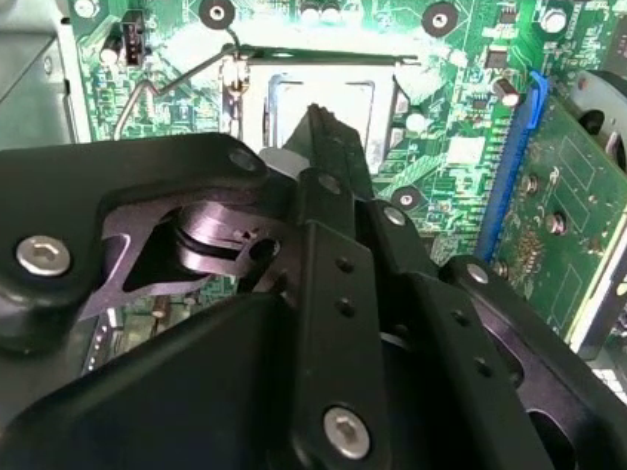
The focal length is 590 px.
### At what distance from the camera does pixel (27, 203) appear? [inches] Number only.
3.0

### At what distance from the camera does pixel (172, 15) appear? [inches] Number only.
7.5

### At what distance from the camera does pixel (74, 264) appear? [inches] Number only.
2.8

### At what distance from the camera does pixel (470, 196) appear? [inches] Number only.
9.6

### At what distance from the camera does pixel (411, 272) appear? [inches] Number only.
4.3

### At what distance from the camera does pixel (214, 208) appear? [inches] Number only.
4.3

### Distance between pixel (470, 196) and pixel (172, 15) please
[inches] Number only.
5.4

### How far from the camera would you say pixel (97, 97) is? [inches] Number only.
8.2

